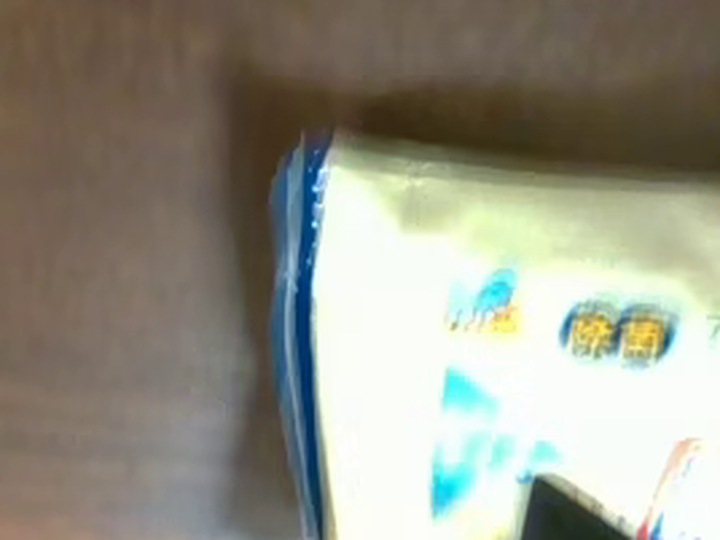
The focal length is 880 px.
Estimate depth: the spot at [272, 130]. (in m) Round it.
~0.17 m

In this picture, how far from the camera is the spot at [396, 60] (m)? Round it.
~0.17 m

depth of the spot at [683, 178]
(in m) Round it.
~0.20 m

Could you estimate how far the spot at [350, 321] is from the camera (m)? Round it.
~0.15 m

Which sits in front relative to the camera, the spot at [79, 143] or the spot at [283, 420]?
the spot at [79, 143]

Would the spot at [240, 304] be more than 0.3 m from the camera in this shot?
no

